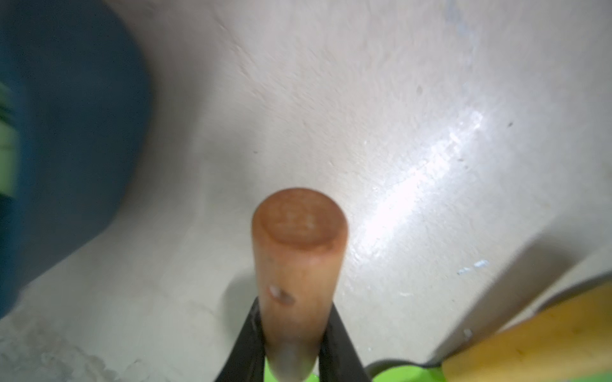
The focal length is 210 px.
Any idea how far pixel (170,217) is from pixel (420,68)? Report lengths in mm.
about 153 mm

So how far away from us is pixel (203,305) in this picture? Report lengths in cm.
about 15.8 cm

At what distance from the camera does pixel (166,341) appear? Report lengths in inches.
about 7.1 in

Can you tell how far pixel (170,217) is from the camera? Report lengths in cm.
about 13.4 cm

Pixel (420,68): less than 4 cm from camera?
no

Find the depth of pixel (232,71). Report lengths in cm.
about 10.1 cm

